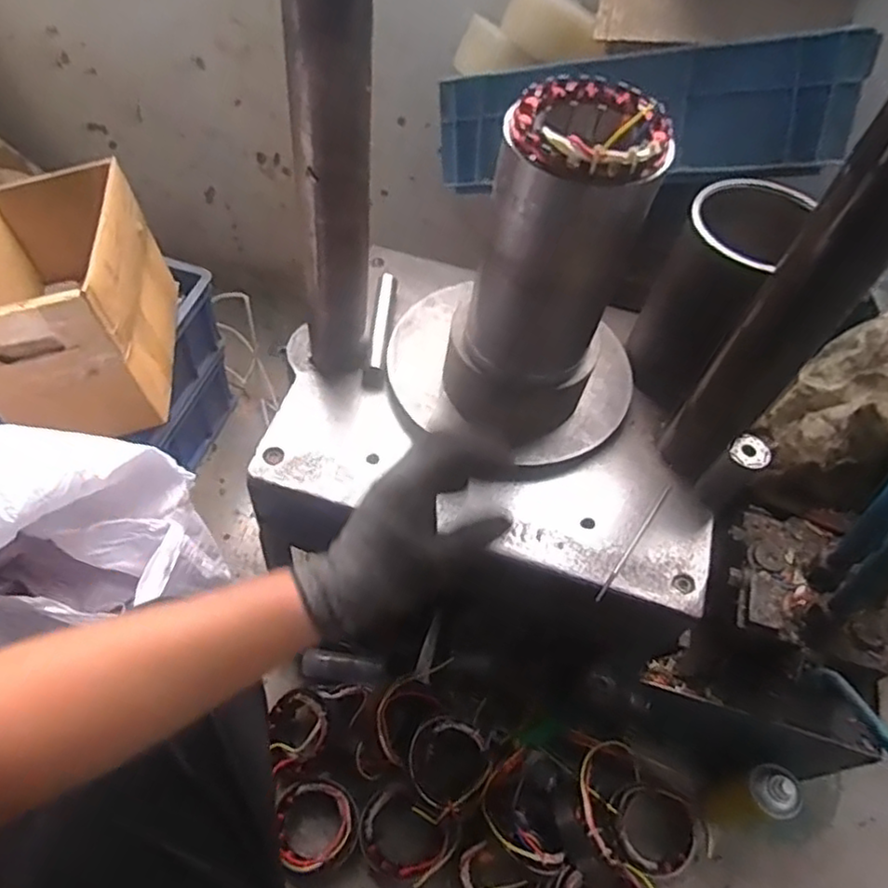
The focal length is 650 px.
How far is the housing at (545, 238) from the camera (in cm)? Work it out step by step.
Opposite edges: (612, 80), (478, 427)
Physical size ≈ 32.2 cm
Size in the image = √((612 − 478)² + (427 − 80)²) = 372 px
Distance from the camera = focal length × physical size ÷ size in the image = 650 × 32.2 ÷ 372 = 56.3 cm
